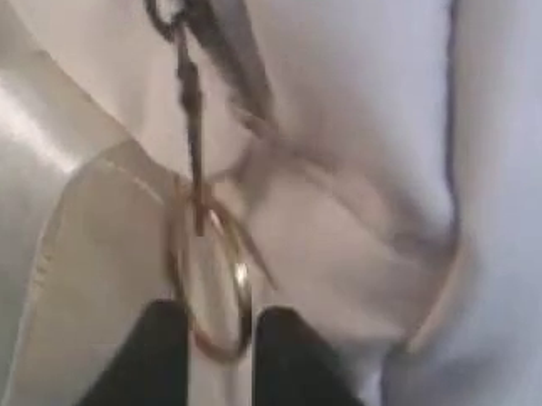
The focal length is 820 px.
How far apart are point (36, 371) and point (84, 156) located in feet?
0.241

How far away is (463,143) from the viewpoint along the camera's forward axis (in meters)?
0.158

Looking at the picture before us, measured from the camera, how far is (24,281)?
182 mm

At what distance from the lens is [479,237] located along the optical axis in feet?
0.514

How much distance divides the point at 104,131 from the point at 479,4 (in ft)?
0.266

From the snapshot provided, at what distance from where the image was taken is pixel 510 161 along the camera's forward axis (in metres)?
0.159

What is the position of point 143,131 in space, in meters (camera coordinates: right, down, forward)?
(-0.027, -0.015, 0.173)

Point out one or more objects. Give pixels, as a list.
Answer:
- gold ring [210, 284]

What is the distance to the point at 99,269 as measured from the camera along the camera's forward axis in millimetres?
220

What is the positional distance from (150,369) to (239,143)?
0.080 meters

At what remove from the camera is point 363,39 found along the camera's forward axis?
14.8 centimetres

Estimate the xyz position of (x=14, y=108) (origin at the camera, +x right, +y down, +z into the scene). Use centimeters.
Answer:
(-5.7, -2.1, 18.1)

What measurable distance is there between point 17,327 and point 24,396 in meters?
0.046

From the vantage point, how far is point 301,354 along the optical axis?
0.337 ft

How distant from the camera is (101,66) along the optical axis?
0.175 m
